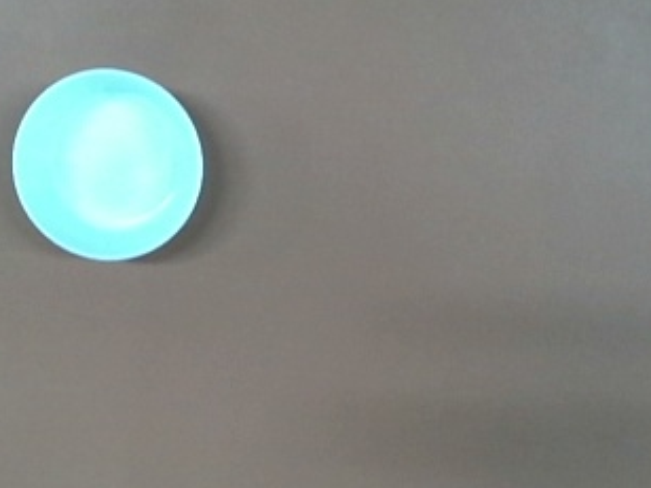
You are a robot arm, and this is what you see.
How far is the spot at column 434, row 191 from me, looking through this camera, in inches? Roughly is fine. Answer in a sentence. From the viewpoint of this photo, the spot at column 434, row 191 is 23 in away.
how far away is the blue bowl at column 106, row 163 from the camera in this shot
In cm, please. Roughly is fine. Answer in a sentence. The z-distance from the camera to the blue bowl at column 106, row 163 is 54 cm.
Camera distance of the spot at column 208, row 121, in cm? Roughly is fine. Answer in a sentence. The estimated depth of the spot at column 208, row 121 from the camera is 55 cm.
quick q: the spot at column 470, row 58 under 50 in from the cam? yes
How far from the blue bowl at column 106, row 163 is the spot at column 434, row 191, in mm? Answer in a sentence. The spot at column 434, row 191 and the blue bowl at column 106, row 163 sit about 224 mm from each other.
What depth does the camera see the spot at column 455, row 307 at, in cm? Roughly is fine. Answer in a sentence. The spot at column 455, row 307 is at a depth of 59 cm.
